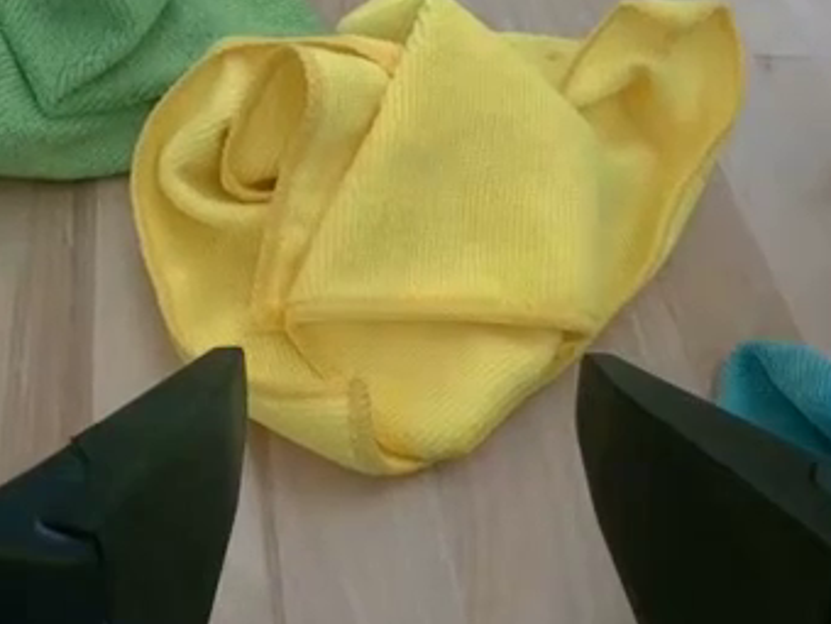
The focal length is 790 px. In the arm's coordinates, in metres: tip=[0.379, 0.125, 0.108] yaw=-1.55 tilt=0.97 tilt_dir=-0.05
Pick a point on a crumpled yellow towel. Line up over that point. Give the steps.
Crumpled yellow towel: at (414, 214)
Spot straight below the gripper: (342, 567)
Error right in the picture ≈ 0.015 m
Error up in the picture ≈ 0.083 m
Picture right, in the arm's axes = (cos(yaw), sin(yaw)) = (cos(-1.55), sin(-1.55)) = (0.021, -1.000)
Picture up, in the arm's axes = (-sin(yaw), cos(yaw)) = (1.000, 0.021)
Move = error right × picture right + error up × picture up = 0.015 × (0.021, -1.000) + 0.083 × (1.000, 0.021) = (0.083, -0.013) m
New position = tip + move = (0.379, 0.125) + (0.083, -0.013) = (0.462, 0.112) m
Length of the move = √(0.083² + (-0.013)²) = 0.084 m
Lined up already (within 0.02 m)? 0.084 ≥ 0.02, so no
